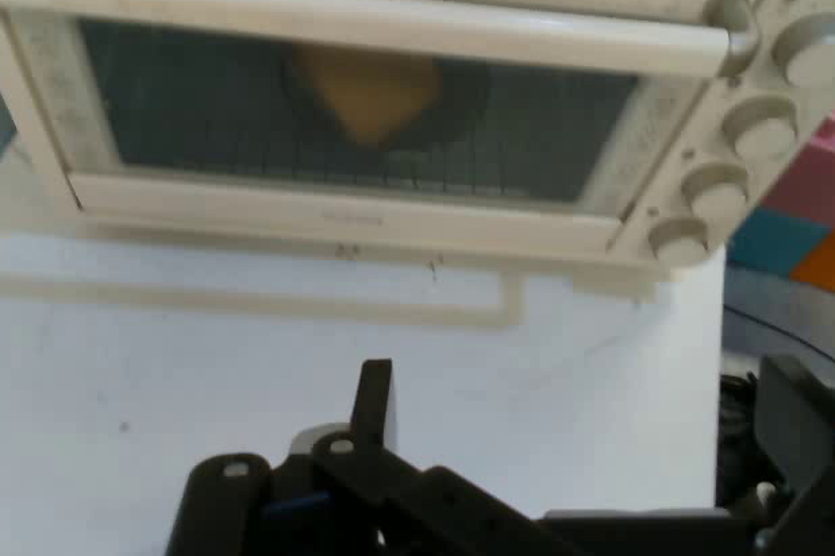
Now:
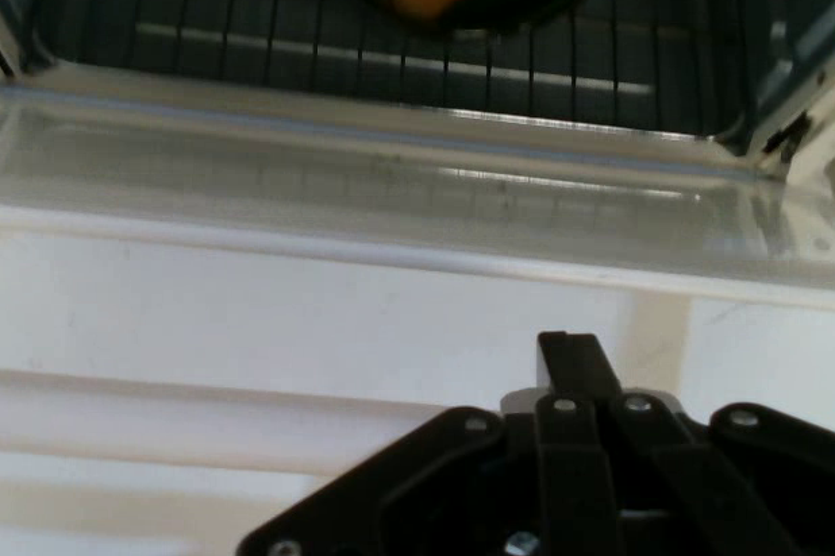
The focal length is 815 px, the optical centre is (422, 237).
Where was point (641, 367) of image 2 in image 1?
[536, 386]
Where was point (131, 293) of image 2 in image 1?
[168, 344]
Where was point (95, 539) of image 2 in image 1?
[144, 513]
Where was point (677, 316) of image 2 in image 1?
[562, 350]
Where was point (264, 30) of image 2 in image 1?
[261, 161]
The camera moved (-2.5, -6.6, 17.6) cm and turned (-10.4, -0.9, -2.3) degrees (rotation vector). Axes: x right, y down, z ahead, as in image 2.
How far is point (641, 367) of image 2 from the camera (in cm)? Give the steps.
Match in image 1: (536, 386)
Lens distortion: small
Corrected for the turn = (536, 386) rotated by (10.4, 0.9, 2.3) degrees = (544, 241)
Parallax in y = 241 − 367 = -126 px
Pixels from centre = 241 − 237 = 4 px
Depth = (focal length × move down − pixels from centre × move ahead) / parallax = (815 × (-6.6) − 4 × 17.6) / (-126) = (-5379 − 70.4) / (-126) = -5449.4 / (-126) = 43.2 cm
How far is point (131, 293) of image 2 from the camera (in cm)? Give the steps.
Match in image 1: (168, 344)
Lens distortion: small
Corrected for the turn = (168, 344) rotated by (10.4, 0.9, 2.3) degrees = (182, 185)
Parallax in y = 185 − 293 = -108 px
Pixels from centre = 185 − 237 = -52 px
Depth = (focal length × move down − pixels from centre × move ahead) / parallax = (815 × (-6.6) − (-52) × 17.6) / (-108) = (-5379 − (-915.2)) / (-108) = -4463.8 / (-108) = 41.3 cm
